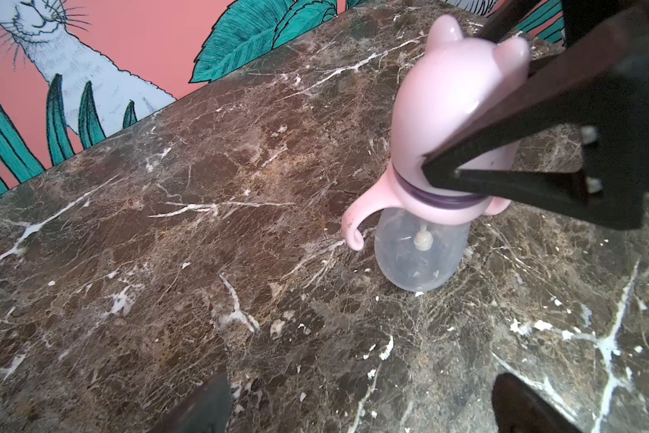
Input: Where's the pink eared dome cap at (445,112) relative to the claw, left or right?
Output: right
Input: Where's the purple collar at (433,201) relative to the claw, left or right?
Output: right
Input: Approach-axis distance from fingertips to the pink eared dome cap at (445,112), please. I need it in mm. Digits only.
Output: 60
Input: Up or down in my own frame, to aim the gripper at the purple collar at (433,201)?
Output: up
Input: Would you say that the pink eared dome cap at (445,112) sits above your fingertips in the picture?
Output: yes
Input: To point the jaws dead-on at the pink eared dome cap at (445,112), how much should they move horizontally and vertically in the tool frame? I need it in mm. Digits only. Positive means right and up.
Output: 37, 79
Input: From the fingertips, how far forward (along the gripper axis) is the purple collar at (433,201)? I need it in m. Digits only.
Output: 0.071
